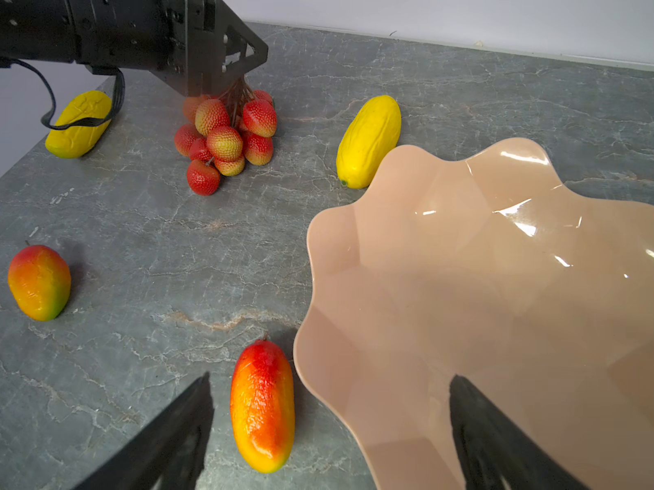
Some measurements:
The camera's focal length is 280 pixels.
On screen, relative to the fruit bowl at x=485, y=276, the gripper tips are lower.
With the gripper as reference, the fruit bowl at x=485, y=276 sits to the right.
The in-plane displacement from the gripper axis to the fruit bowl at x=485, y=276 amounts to 13.7 centimeters to the right and 4.8 centimeters down.
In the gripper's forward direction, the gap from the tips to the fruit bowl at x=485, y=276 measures 13.4 centimeters.
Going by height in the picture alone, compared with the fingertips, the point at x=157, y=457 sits lower.
